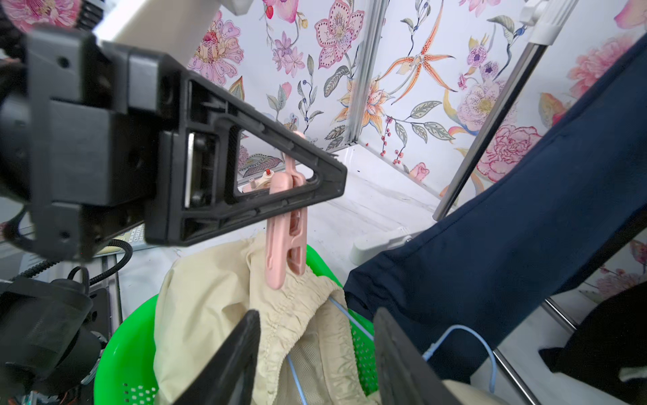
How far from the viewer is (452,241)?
0.222m

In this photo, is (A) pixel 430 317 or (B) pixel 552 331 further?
(B) pixel 552 331

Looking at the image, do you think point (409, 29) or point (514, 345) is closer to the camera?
point (514, 345)

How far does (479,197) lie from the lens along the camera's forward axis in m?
0.201

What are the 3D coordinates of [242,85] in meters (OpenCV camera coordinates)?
(-0.178, -0.245, 0.547)

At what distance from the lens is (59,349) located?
0.227 meters

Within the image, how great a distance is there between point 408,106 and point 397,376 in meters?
0.700

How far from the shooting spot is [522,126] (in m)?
0.476

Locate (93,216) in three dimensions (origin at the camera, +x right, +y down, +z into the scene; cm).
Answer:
(-6.8, 0.6, 6.9)

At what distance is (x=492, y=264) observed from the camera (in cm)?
20.1

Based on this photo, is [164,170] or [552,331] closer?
[164,170]

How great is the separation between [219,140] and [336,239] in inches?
16.31

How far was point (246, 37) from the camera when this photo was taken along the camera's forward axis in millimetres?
497

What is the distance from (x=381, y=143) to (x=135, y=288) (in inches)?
28.59

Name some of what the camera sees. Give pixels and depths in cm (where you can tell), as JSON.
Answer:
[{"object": "pale blue wire hanger", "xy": [354, 321]}, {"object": "pink clothespin", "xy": [285, 231], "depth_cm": 11.7}]

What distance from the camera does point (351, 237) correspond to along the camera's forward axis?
1.621 ft

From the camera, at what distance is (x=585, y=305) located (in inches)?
16.80

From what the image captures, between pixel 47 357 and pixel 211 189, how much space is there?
0.935 feet
